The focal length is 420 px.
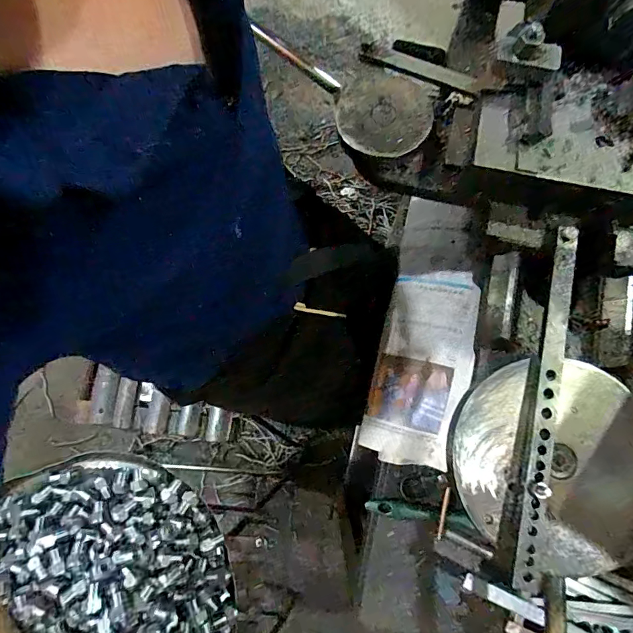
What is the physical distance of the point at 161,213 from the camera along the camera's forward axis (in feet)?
1.572

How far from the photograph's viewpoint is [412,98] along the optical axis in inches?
17.17

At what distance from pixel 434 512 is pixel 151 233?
45.8 cm

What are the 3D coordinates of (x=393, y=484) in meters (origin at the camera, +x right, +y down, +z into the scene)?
(0.093, 0.202, 0.503)

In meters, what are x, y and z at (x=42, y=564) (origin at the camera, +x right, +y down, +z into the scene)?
(-0.319, 0.289, 0.486)

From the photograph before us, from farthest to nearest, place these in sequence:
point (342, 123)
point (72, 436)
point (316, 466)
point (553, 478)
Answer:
point (316, 466) → point (72, 436) → point (342, 123) → point (553, 478)

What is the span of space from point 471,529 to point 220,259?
434mm

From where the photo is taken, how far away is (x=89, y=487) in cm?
55.1

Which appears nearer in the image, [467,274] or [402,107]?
[402,107]

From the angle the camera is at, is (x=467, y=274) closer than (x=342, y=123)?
No

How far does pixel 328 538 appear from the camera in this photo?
1221 millimetres

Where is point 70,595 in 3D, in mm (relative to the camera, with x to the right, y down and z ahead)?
(-278, 315, 471)

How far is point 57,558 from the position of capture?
0.486m

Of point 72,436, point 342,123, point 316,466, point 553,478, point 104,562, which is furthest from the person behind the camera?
point 316,466

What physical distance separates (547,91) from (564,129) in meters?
0.040

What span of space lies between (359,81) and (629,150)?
26.7 cm

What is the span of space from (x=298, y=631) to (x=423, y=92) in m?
1.348

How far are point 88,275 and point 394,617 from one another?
51.2 centimetres

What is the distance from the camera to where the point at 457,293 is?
0.525 meters

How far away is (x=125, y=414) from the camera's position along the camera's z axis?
64.7 cm

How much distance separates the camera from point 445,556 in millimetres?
493

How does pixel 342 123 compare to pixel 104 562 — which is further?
pixel 104 562

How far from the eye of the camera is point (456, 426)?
0.395m
